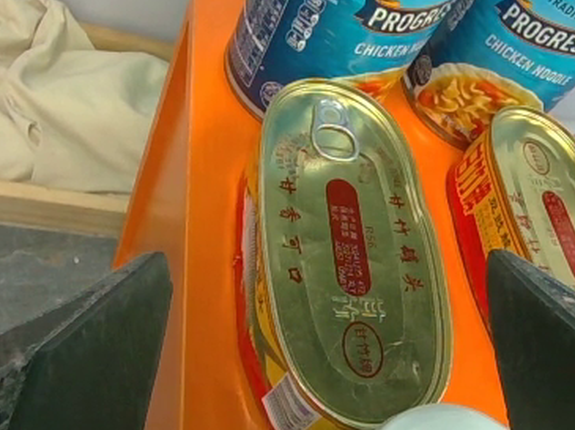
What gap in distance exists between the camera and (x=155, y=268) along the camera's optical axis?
14.0 cm

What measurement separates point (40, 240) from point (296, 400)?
46.6cm

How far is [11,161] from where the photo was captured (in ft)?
1.840

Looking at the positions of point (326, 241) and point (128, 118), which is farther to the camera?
point (128, 118)

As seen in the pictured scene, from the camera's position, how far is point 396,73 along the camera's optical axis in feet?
0.872

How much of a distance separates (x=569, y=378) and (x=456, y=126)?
246mm

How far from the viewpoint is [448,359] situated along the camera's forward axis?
0.694 ft

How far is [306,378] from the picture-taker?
0.190 meters

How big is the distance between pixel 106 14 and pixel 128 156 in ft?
0.639

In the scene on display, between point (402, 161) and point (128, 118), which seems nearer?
point (402, 161)

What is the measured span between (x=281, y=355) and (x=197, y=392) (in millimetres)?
41

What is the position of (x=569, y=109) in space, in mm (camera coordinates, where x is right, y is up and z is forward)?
(462, 172, 966)

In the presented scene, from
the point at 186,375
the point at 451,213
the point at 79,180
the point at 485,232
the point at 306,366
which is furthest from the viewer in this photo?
the point at 79,180

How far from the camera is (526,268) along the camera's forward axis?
12.4 cm

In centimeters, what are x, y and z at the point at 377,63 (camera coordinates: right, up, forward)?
(3.7, 6.3, 25.1)

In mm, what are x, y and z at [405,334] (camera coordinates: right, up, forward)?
(41, -41, 213)

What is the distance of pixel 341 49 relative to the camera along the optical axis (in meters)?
0.244

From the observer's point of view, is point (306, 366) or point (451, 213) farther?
point (451, 213)

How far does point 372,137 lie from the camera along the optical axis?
0.838 ft

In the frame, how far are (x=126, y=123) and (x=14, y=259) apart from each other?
0.524 feet

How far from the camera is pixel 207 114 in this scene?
0.932ft

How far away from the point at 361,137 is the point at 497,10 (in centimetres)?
9.4

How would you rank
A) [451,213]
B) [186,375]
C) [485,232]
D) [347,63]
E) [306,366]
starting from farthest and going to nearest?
[451,213]
[485,232]
[347,63]
[186,375]
[306,366]
